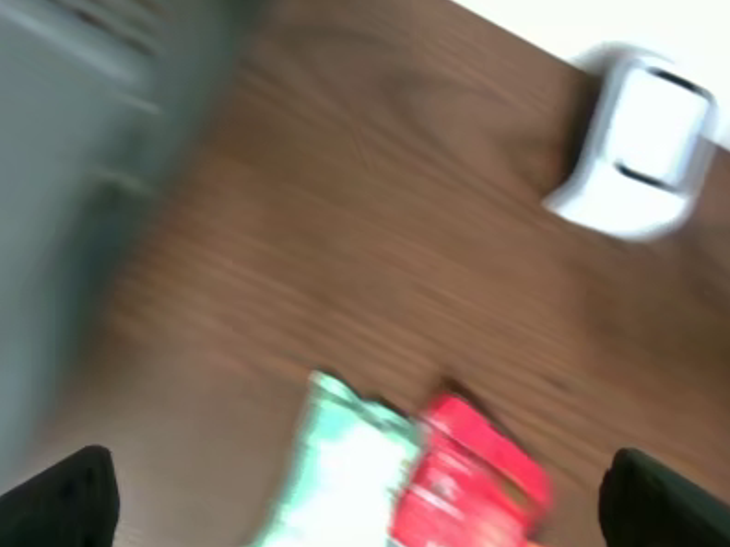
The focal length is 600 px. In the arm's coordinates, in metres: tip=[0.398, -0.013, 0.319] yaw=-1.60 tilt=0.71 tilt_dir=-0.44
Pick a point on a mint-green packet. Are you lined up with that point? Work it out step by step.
Mint-green packet: pixel (319, 546)
Where the gripper would land if lowered vertically: (191, 405)
Offset right in the picture ≈ 0.083 m
Offset up in the picture ≈ -0.089 m
Picture right, in the arm's axes = (cos(yaw), sin(yaw)) = (cos(-1.60), sin(-1.60)) = (-0.029, -1.000)
Picture up, in the arm's axes = (-sin(yaw), cos(yaw)) = (1.000, -0.029)
Move = offset right × picture right + offset up × picture up = 0.083 × (-0.029, -1.000) + (-0.089) × (1.000, -0.029) = (-0.091, -0.080) m
Target = tip + move = (0.398, -0.013) + (-0.091, -0.080) = (0.307, -0.093) m
Length of the move = √((-0.091)² + (-0.080)²) = 0.121 m
Lined up (within 0.02 m)? 0.121 ≥ 0.02, so no
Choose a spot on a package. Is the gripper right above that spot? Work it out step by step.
Package: pixel (474, 498)
Where the gripper would land if lowered vertically: (191, 405)
Offset right in the picture ≈ 0.188 m
Offset up in the picture ≈ -0.063 m
Picture right, in the arm's axes = (cos(yaw), sin(yaw)) = (cos(-1.60), sin(-1.60)) = (-0.029, -1.000)
Picture up, in the arm's axes = (-sin(yaw), cos(yaw)) = (1.000, -0.029)
Move = offset right × picture right + offset up × picture up = 0.188 × (-0.029, -1.000) + (-0.063) × (1.000, -0.029) = (-0.068, -0.186) m
Target = tip + move = (0.398, -0.013) + (-0.068, -0.186) = (0.330, -0.199) m
Length of the move = √((-0.068)² + (-0.186)²) = 0.198 m
Lined up (within 0.02 m)? 0.198 ≥ 0.02, so no
